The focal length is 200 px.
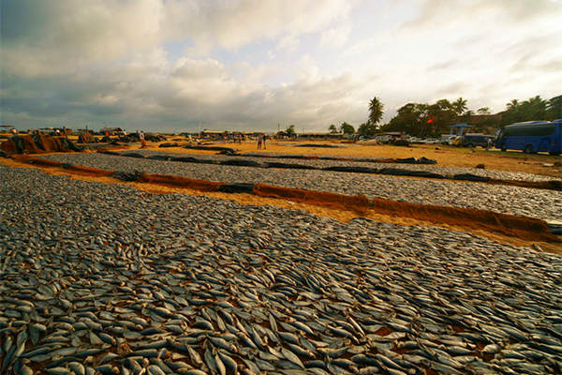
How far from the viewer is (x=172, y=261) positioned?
3.79 metres

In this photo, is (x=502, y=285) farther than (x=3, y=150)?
No

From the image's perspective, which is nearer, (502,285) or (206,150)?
(502,285)

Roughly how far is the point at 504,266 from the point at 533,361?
222 cm

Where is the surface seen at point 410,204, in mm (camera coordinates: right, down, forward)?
(4343, 580, 6727)

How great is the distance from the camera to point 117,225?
5254mm

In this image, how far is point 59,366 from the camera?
200cm

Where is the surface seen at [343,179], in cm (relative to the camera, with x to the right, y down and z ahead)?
(351, -45, 1134)

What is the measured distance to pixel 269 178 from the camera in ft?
37.5

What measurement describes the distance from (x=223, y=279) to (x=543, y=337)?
4.18 metres

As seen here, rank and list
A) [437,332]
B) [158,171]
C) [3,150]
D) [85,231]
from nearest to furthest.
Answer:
1. [437,332]
2. [85,231]
3. [158,171]
4. [3,150]

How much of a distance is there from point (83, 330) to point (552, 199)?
14361 millimetres

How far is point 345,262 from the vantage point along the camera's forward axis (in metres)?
3.82

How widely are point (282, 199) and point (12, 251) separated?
270 inches

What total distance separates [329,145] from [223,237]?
125ft

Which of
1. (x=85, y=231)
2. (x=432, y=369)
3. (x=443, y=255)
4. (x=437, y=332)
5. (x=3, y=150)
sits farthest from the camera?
(x=3, y=150)

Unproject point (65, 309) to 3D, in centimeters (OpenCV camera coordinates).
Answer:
(-290, 164, 270)

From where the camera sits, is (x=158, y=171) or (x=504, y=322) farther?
(x=158, y=171)

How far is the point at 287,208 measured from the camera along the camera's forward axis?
6863 millimetres

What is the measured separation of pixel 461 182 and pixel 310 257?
11.7 meters

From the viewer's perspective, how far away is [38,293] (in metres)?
2.97

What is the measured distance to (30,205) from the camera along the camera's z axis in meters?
6.59

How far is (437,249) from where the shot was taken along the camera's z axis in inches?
170
